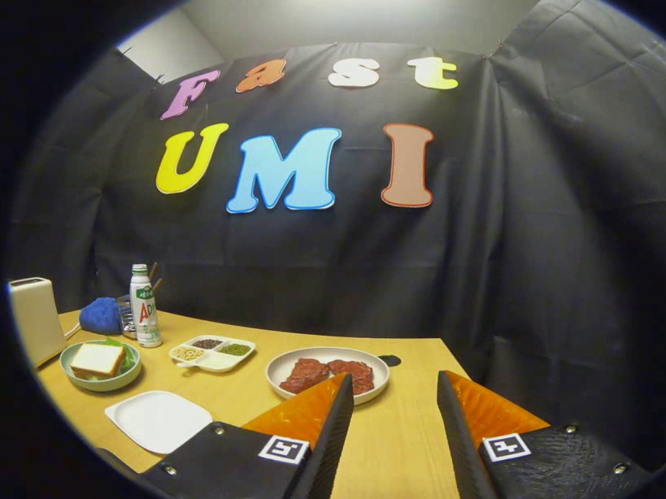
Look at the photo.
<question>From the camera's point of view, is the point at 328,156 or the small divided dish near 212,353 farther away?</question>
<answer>the point at 328,156</answer>
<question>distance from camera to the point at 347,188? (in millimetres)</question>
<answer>about 728 mm</answer>
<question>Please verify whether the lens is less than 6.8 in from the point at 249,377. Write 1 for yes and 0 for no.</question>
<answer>0</answer>
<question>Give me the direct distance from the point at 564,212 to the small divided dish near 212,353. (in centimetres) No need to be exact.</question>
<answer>about 88 cm</answer>
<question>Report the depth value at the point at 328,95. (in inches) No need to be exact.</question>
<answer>about 31 in</answer>
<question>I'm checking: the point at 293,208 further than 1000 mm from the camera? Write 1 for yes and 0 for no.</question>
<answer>0</answer>
